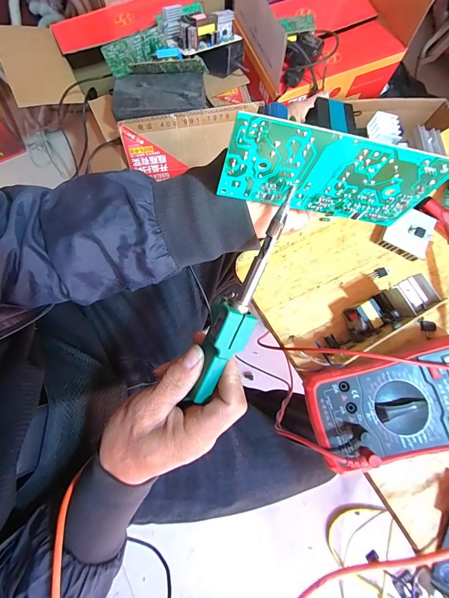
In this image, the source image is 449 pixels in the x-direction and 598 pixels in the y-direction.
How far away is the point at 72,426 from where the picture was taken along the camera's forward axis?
1.007 feet

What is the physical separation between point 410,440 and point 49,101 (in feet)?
2.950

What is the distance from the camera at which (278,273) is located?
1.136 feet

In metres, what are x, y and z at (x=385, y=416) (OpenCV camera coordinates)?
(0.141, 0.101, 0.279)

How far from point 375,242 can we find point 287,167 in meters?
0.207

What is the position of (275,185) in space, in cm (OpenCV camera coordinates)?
(3.7, -8.5, 21.5)

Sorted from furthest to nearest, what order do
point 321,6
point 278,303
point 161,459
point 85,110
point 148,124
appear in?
point 321,6, point 85,110, point 148,124, point 278,303, point 161,459

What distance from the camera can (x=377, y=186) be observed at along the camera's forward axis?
0.208 m

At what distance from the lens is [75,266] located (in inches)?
9.55

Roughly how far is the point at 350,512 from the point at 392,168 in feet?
2.962

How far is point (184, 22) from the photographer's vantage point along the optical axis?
1.851ft

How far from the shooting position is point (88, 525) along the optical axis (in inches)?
10.05

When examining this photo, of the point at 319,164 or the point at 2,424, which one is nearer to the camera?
the point at 319,164

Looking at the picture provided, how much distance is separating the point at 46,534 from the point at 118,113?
0.668 m

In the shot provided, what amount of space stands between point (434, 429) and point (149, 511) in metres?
0.350

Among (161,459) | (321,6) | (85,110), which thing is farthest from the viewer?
(321,6)

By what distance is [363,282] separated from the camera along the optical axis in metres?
0.345

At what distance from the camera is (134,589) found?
779 mm

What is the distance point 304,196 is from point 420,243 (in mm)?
195

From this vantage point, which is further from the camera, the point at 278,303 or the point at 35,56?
the point at 35,56

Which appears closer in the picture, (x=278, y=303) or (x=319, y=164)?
(x=319, y=164)

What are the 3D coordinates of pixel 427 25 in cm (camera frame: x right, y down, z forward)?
(76.3, -103.3, 104.4)

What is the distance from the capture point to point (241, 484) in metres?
0.441
